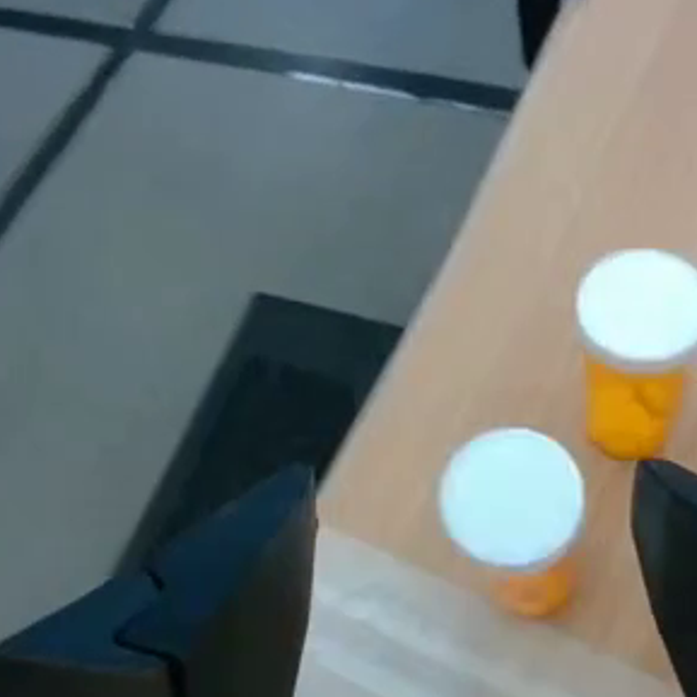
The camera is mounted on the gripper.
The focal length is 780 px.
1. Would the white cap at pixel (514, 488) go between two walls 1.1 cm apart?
No.
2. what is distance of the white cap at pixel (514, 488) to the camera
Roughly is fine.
Approx. 6 in.
